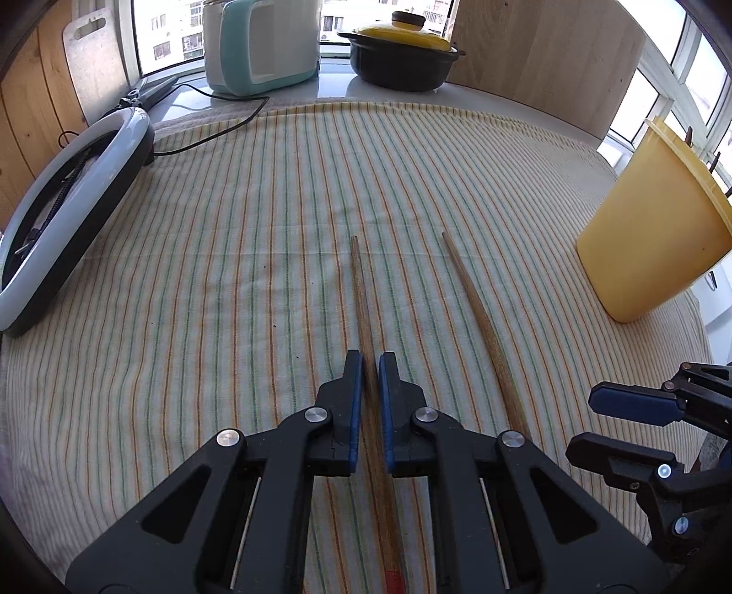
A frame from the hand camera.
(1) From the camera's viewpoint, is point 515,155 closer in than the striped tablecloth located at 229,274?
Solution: no
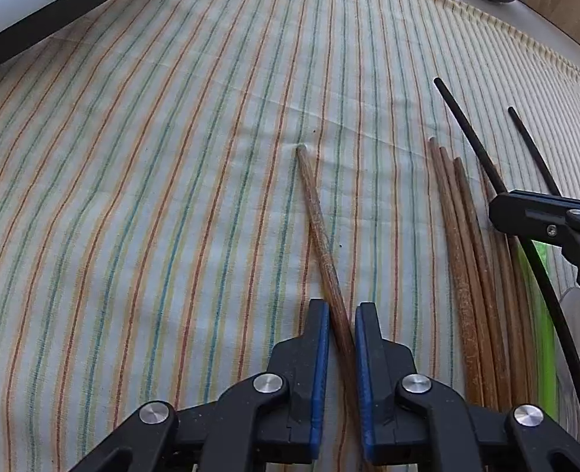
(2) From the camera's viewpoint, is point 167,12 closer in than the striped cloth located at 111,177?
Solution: no
